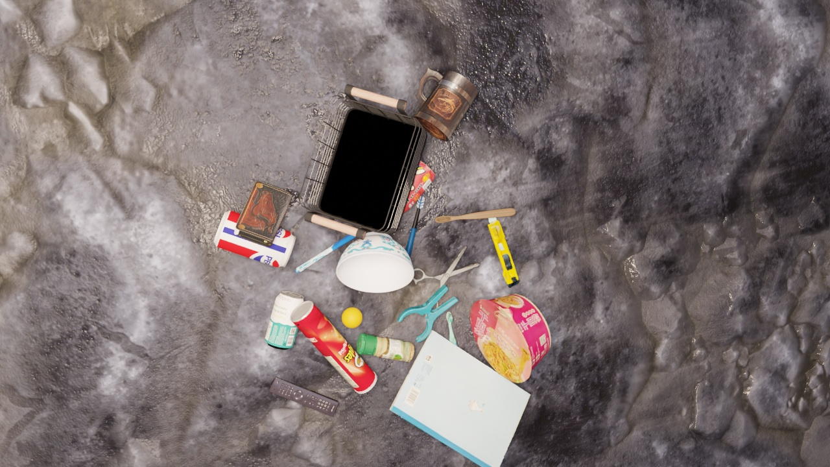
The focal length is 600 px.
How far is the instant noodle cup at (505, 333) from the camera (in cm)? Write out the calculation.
Edge pixels: (512, 294), (513, 382)
Actual size ≈ 17.5 cm
Apparent size = sqrt((513 - 512)^2 + (382 - 294)^2) = 88 px
Distance from the camera = focal length * actual size / apparent size = 600 * 17.5 / 88 = 119.3 cm
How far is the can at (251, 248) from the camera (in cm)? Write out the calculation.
Edge pixels: (218, 226), (291, 252)
Actual size ≈ 14.2 cm
Apparent size = sqrt((291 - 218)^2 + (252 - 226)^2) = 77 px
Distance from the camera = focal length * actual size / apparent size = 600 * 14.2 / 77 = 110.6 cm
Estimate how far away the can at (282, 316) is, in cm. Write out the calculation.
Edge pixels: (292, 292), (276, 348)
Actual size ≈ 10.9 cm
Apparent size = sqrt((292 - 276)^2 + (348 - 292)^2) = 58 px
Distance from the camera = focal length * actual size / apparent size = 600 * 10.9 / 58 = 112.8 cm
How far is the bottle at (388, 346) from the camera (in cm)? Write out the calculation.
Edge pixels: (356, 343), (414, 353)
Actual size ≈ 11.7 cm
Apparent size = sqrt((414 - 356)^2 + (353 - 343)^2) = 59 px
Distance from the camera = focal length * actual size / apparent size = 600 * 11.7 / 59 = 119.0 cm
